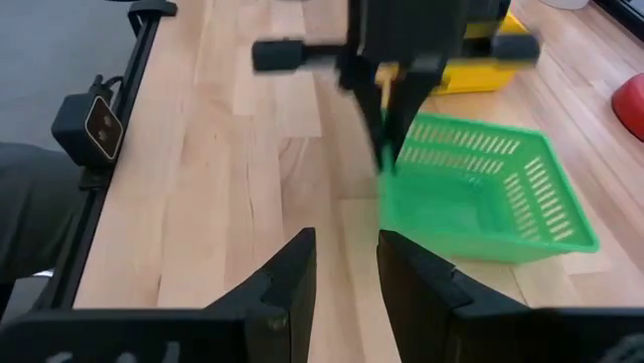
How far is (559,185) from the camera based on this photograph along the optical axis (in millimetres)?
252

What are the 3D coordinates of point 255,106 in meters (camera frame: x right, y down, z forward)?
(-0.071, -0.085, 0.358)

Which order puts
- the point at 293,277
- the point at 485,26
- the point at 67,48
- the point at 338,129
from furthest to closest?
the point at 67,48 → the point at 338,129 → the point at 485,26 → the point at 293,277

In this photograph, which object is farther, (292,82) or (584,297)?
(292,82)

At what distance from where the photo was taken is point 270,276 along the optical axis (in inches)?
2.75

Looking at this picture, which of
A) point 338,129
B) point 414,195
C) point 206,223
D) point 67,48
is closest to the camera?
point 206,223

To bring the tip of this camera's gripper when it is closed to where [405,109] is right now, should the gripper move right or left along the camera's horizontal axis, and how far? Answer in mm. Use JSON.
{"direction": "right", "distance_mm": 47}

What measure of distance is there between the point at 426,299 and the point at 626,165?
415 millimetres

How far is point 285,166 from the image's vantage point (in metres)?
0.311

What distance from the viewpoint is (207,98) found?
1.182 ft

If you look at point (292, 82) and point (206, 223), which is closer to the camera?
point (206, 223)

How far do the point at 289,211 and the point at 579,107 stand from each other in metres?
0.384

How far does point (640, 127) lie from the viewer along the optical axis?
1.209 feet

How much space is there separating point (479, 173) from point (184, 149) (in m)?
0.284

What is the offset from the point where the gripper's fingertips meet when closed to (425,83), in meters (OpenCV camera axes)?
(0.058, -0.083, 0.101)

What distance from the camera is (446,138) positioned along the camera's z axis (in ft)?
0.940

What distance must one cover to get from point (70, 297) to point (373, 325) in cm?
21.7

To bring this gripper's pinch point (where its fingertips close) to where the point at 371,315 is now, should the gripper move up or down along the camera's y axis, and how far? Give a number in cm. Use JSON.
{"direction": "down", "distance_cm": 7.7}

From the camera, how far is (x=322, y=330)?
0.751 feet

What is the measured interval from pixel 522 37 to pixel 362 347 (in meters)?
0.223

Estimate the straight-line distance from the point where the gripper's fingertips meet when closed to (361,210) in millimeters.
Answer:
182

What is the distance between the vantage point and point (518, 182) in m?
0.290

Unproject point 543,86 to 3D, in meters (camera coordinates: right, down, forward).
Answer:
(0.290, -0.126, 0.419)

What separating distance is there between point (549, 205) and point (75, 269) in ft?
1.208

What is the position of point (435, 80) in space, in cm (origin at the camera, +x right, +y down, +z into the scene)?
(7.4, -6.7, 21.0)

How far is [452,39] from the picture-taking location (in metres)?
0.185
